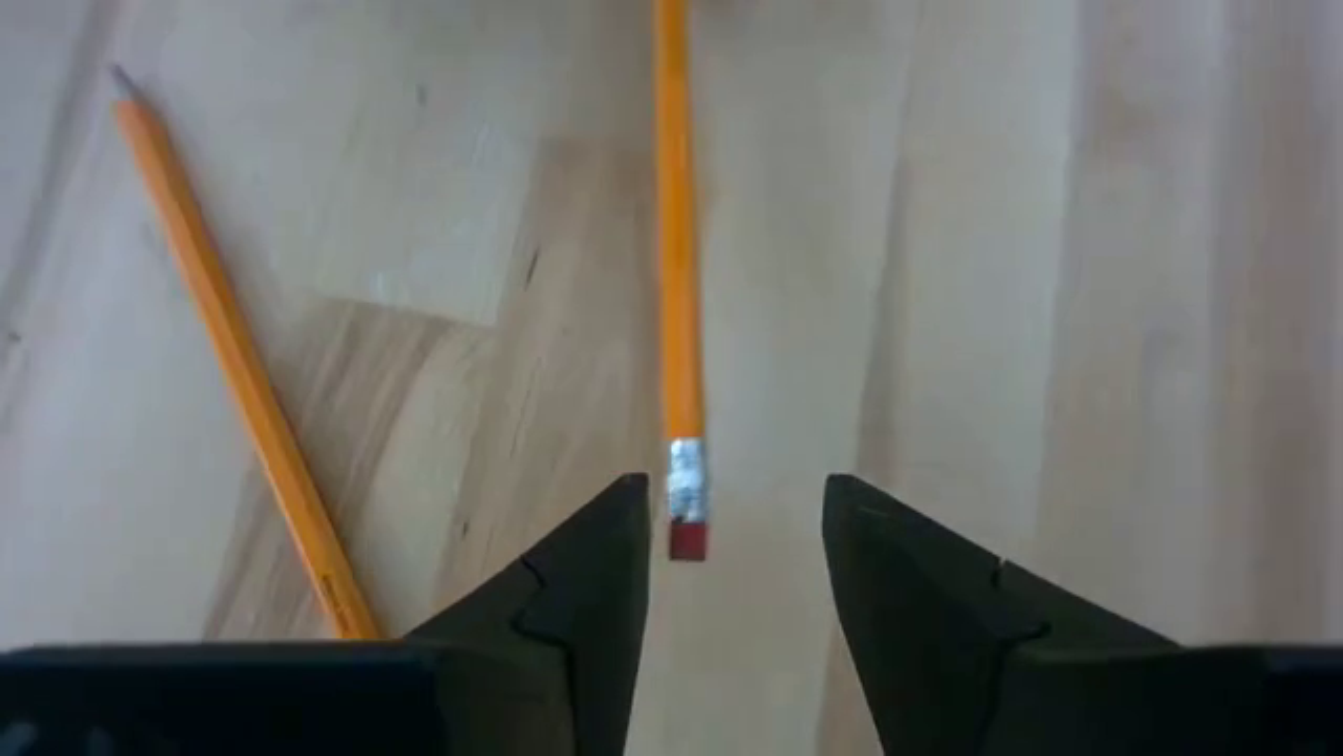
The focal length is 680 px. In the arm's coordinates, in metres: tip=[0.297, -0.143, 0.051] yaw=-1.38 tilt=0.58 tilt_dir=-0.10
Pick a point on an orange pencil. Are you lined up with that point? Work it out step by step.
Orange pencil: at (141, 129)
Where the gripper would land: (687, 510)
Offset right in the image ≈ -0.122 m
Offset up in the image ≈ 0.082 m
Image right, in the arm's axes = (cos(yaw), sin(yaw)) = (cos(-1.38), sin(-1.38)) = (0.190, -0.982)
Image up, in the arm's axes = (-sin(yaw), cos(yaw)) = (0.982, 0.190)
Move = offset right × image right + offset up × image up = -0.122 × (0.190, -0.982) + 0.082 × (0.982, 0.190) = (0.057, 0.135) m
Goal = tip + move = (0.297, -0.143) + (0.057, 0.135) = (0.354, -0.008) m
Length of the move = √(0.057² + 0.135²) = 0.147 m
Lined up (within 0.02 m)? 0.147 ≥ 0.02, so no
